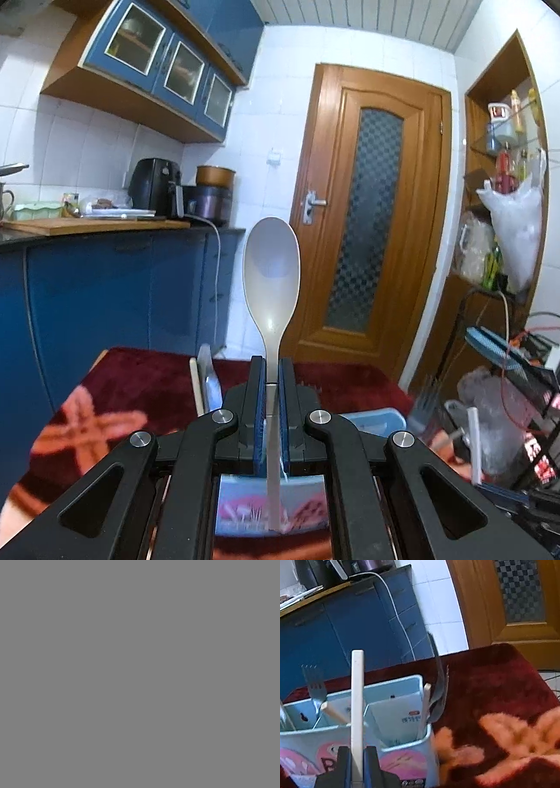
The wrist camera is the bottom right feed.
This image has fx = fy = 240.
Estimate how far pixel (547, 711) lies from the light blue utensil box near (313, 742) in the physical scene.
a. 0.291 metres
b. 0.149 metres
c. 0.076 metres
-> a.
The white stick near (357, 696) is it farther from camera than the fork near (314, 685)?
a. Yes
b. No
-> b.
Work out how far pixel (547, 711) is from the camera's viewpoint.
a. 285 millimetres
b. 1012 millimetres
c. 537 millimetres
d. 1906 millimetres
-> a.
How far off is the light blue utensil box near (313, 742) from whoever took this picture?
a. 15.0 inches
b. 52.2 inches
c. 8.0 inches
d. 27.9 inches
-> c.
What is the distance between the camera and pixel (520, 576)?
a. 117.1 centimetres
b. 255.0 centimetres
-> a.
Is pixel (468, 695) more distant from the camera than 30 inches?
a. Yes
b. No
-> b.
